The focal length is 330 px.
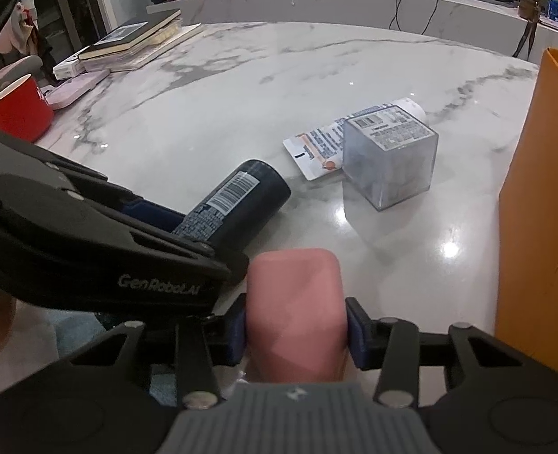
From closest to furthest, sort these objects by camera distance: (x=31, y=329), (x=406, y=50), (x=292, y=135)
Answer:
(x=31, y=329)
(x=292, y=135)
(x=406, y=50)

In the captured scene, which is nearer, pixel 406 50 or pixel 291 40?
pixel 406 50

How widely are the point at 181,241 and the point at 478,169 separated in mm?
228

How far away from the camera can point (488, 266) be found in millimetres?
173

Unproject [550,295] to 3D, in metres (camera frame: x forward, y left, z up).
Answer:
(0.091, -0.099, -0.026)

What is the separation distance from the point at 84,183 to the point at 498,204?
262 millimetres

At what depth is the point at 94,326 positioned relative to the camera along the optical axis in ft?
0.590

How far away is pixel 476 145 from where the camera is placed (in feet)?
0.820

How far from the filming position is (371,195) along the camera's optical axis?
215 mm

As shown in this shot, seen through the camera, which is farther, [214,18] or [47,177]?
[214,18]

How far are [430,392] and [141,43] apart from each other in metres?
0.654

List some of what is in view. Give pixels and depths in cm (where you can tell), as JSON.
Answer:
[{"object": "pink block", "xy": [295, 303], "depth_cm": 12.0}, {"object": "clear cube", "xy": [388, 155]}]

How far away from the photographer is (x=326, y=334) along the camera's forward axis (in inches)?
4.50

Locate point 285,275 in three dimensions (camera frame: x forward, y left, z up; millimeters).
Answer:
(128, -2, -19)

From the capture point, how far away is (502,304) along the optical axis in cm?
14.7

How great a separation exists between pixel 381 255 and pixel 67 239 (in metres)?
0.168

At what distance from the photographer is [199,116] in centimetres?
33.8

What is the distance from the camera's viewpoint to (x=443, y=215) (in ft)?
0.669
